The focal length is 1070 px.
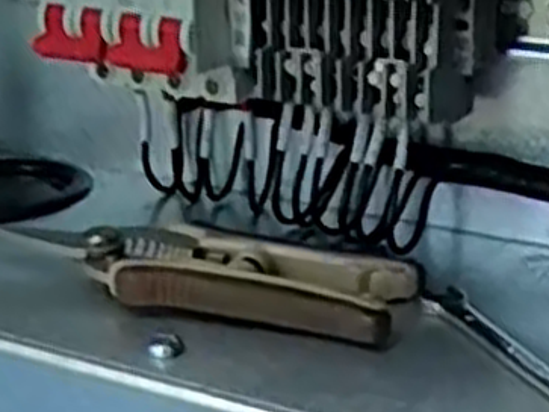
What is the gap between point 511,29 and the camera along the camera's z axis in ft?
1.301

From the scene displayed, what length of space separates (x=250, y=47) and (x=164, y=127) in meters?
0.077

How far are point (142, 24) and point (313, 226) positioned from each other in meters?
0.105

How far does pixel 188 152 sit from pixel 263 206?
0.045 m

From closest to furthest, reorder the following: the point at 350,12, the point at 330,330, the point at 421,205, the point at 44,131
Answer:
1. the point at 330,330
2. the point at 350,12
3. the point at 421,205
4. the point at 44,131

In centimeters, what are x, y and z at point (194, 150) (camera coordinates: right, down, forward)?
(-3.5, -2.4, 47.9)

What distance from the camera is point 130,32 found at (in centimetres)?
40.5

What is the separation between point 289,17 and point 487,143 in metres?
0.095

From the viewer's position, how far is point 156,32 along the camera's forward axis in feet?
1.311

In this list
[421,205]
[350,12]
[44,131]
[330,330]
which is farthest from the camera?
[44,131]

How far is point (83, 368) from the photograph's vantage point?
34.5 centimetres

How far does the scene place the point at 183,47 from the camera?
39.6cm

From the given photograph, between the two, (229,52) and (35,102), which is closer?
(229,52)

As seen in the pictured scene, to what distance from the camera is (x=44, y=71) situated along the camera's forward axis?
51.9cm

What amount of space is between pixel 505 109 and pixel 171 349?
0.161 metres

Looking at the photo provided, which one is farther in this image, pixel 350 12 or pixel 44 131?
pixel 44 131

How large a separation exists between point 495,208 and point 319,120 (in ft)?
0.258

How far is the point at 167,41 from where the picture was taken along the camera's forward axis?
398mm

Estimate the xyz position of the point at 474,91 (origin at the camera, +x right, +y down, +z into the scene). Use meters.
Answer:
(0.076, -0.044, 0.404)

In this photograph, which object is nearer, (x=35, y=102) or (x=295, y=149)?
(x=295, y=149)

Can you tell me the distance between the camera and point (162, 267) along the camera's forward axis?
14.79 inches

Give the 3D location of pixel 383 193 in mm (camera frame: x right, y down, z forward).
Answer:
(43, -5, 420)

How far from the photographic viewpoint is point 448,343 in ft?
1.132
